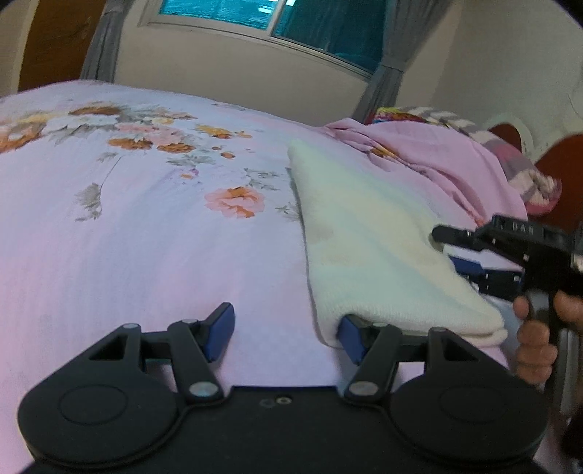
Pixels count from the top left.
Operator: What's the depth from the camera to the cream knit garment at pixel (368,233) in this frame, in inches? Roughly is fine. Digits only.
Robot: 8
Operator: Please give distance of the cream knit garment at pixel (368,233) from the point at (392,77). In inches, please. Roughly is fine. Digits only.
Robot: 68
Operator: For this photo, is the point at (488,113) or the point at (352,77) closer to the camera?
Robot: point at (488,113)
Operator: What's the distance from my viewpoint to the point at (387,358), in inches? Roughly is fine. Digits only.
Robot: 3
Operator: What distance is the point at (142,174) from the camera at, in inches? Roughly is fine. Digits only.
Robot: 9
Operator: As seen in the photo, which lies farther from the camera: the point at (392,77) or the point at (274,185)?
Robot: point at (392,77)
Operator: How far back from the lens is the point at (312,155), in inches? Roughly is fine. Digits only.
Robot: 11
